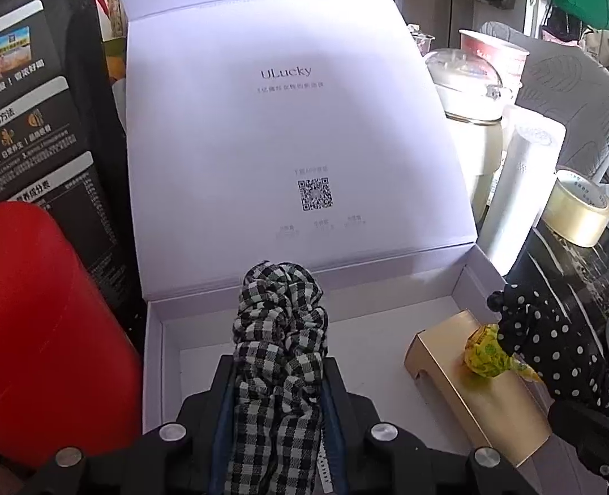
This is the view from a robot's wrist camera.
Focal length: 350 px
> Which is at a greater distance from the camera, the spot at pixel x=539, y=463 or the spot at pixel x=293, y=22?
The spot at pixel x=293, y=22
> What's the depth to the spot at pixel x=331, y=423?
84 mm
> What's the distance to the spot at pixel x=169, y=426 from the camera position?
74 mm
